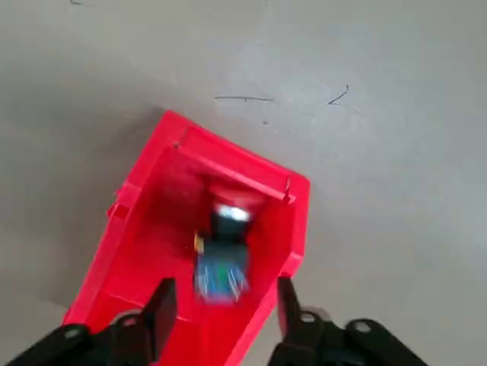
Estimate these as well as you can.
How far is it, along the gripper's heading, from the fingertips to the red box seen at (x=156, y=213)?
It's 0.082 m.
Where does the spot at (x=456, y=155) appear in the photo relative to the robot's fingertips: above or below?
The spot at (x=456, y=155) appears above the robot's fingertips in the photo.
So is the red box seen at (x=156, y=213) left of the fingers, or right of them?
Left.
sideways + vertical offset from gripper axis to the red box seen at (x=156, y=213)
It's 0.062 m to the left and 0.022 m up.
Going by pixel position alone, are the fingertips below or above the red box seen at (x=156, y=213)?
In the image, the fingertips are below the red box seen at (x=156, y=213).
